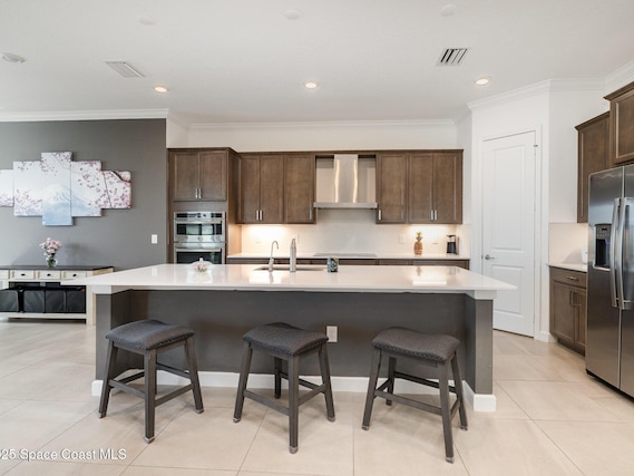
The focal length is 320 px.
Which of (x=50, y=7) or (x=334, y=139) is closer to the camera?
(x=50, y=7)

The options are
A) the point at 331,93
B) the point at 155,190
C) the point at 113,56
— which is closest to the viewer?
the point at 113,56

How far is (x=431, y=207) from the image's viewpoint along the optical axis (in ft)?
15.0

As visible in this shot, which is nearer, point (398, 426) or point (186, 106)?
point (398, 426)

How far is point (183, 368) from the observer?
8.59 ft

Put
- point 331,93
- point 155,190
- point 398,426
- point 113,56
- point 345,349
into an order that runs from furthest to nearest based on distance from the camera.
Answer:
1. point 155,190
2. point 331,93
3. point 113,56
4. point 345,349
5. point 398,426

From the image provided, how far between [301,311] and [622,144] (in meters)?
2.87

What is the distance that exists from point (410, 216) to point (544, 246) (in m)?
1.67

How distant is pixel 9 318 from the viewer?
4.64 m

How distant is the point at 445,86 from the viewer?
3.62 meters

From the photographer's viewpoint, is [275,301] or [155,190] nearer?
[275,301]

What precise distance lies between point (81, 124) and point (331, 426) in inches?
203

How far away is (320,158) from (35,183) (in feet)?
13.4

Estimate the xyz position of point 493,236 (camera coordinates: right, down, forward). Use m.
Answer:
(2.23, -0.02, 4.00)

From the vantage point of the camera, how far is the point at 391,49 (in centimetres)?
289

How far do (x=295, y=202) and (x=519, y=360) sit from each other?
3339 mm

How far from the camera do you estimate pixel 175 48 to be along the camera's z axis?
2.99m

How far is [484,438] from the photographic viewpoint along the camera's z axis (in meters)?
1.87

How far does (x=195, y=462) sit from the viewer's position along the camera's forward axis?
68.1 inches

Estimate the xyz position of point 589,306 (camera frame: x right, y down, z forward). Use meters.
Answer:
(2.29, 0.57, 2.61)

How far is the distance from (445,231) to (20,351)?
5296 millimetres

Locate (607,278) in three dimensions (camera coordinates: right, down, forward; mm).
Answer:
(2249, 309, 2402)

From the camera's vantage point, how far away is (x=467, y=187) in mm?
4379
